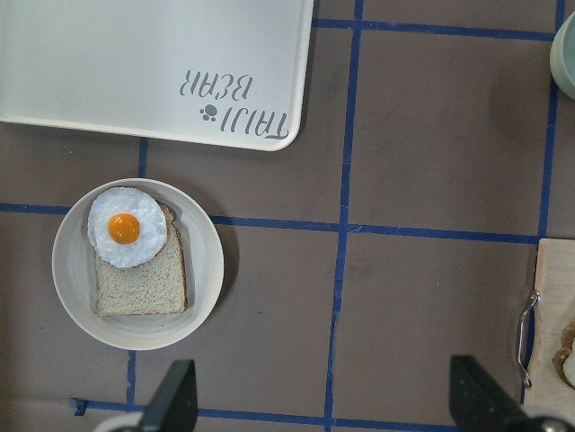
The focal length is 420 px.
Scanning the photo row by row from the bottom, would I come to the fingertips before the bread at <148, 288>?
Yes.
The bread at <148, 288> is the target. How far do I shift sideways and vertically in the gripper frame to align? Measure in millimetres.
177 millimetres left; 62 millimetres down.
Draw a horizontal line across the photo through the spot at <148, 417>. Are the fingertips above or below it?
Above.
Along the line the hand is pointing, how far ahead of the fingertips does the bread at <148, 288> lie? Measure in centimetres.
32.1 centimetres.
